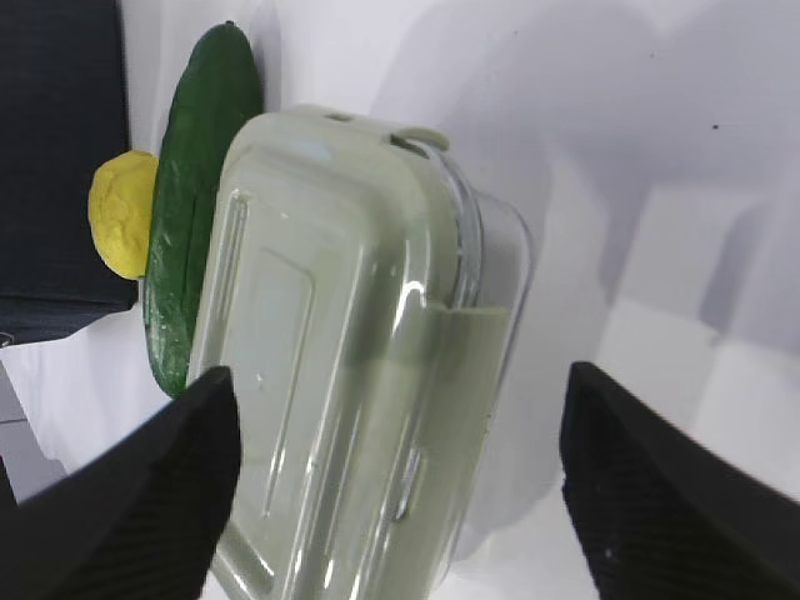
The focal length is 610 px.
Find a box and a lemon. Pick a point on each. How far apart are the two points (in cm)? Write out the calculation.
Box: at (363, 350), depth: about 14.1 cm
Lemon: at (123, 213), depth: about 31.8 cm
Gap in the image plane: about 14.4 cm
Depth gap = 31.8 - 14.1 = 17.7 cm
Total distance = sqrt(gap in the image plane^2 + depth gap^2) = sqrt(14.4^2 + 17.7^2) = 22.8 cm
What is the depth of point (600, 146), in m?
0.162
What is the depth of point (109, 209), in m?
0.321
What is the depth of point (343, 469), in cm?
14.7
